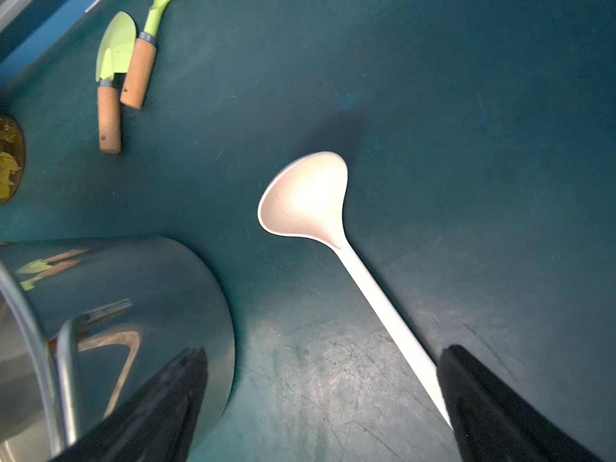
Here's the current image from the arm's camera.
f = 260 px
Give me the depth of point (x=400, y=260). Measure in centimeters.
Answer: 25.1
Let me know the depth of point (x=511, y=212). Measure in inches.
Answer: 8.7
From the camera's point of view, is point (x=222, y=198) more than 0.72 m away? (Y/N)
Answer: N
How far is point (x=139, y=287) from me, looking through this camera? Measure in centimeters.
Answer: 22.3
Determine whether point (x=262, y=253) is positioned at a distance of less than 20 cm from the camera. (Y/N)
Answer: N
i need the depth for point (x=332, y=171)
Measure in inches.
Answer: 9.4
